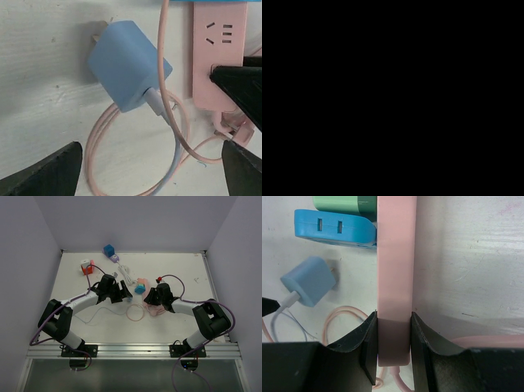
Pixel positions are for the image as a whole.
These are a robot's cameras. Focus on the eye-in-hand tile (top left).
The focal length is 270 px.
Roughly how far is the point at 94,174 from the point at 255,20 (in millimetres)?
240

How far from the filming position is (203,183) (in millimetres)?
336

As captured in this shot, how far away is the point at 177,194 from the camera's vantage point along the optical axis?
0.310 m

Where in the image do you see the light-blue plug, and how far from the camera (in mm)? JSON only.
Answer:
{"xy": [123, 65], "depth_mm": 159}

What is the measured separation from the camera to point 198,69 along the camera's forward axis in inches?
9.75

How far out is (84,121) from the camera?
21.2 centimetres

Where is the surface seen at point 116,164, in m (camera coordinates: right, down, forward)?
(-0.012, 0.059, 0.243)

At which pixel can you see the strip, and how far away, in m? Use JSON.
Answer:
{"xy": [219, 33], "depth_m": 0.223}

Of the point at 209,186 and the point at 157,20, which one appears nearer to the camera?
the point at 157,20

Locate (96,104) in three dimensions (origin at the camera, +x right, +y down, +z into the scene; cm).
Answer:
(-2.6, 0.5, 21.4)

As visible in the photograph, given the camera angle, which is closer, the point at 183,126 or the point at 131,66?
the point at 131,66

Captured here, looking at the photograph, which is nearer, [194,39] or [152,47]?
[152,47]

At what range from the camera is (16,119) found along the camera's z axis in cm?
18.4

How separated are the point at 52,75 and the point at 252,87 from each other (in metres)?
0.156

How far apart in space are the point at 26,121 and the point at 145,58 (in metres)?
0.091

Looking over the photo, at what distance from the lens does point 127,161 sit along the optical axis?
250mm

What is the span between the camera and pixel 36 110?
18.9cm

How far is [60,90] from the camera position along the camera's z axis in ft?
0.637

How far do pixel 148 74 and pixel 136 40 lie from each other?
2.4 cm
